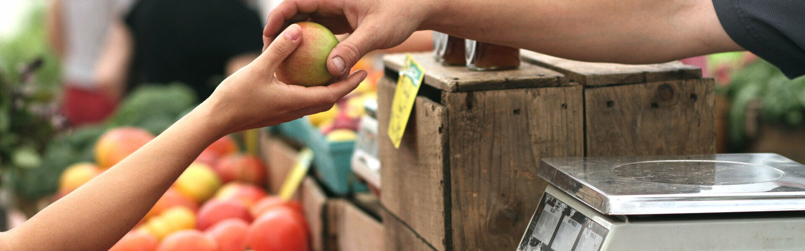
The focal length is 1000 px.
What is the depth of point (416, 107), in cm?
129.3
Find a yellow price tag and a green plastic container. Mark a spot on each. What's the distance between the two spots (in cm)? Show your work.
Yellow price tag: at (404, 98), depth ≈ 130.8 cm
Green plastic container: at (324, 156), depth ≈ 191.5 cm
Gap in the image plane ≈ 17.8 cm
Depth gap = 191.5 − 130.8 = 60.7 cm
Straight-line distance = √(gap in the image plane² + depth gap²) = √(17.8² + 60.7²) = 63.3 cm
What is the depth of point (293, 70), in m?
1.174
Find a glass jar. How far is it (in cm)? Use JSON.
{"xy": [491, 56], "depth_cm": 128.9}
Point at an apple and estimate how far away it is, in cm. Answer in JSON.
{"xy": [309, 57], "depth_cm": 116.4}
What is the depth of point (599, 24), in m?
1.213
